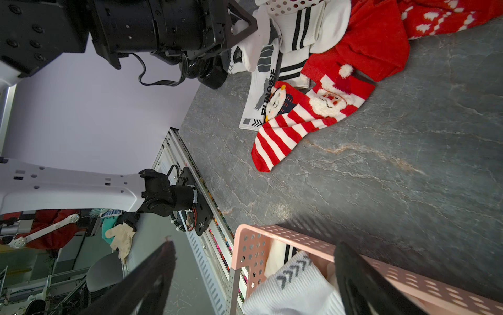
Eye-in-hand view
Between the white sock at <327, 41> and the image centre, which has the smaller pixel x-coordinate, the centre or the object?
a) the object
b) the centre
b
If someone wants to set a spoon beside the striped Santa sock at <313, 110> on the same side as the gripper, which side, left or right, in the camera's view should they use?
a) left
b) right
a
